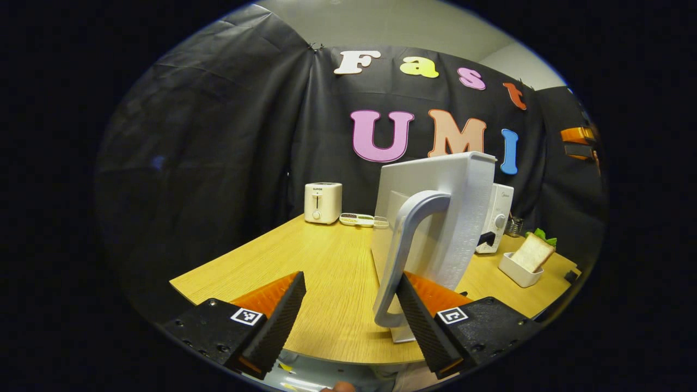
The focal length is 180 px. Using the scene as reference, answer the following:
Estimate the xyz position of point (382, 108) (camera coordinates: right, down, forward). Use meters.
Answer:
(0.165, -0.505, 0.737)

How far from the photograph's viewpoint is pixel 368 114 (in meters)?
0.76

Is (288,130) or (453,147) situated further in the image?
(288,130)

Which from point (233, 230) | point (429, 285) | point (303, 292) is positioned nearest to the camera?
point (429, 285)

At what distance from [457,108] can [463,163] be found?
87.6 cm

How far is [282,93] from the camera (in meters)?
0.66

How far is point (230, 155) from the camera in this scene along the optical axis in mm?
470

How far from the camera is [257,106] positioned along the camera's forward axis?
1.725 feet

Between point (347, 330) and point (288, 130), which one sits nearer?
point (347, 330)

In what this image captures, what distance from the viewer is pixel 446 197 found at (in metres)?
0.11

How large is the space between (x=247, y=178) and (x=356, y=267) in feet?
1.67

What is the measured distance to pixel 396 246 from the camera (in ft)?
0.39

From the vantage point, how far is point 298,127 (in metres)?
0.84

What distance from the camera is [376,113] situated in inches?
29.42

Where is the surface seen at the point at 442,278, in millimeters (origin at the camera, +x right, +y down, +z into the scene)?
(74, 71, 110)

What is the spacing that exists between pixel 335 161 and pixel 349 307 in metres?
0.74

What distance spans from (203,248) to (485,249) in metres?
0.87

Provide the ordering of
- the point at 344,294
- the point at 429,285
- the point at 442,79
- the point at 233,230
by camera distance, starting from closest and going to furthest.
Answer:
1. the point at 429,285
2. the point at 344,294
3. the point at 233,230
4. the point at 442,79

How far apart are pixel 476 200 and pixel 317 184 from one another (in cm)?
58.0

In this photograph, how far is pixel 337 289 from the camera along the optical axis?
256 millimetres

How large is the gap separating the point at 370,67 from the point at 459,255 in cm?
110.6

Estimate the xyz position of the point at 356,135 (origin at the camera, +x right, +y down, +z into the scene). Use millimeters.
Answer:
(36, -346, 786)

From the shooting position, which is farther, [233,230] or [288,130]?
[288,130]
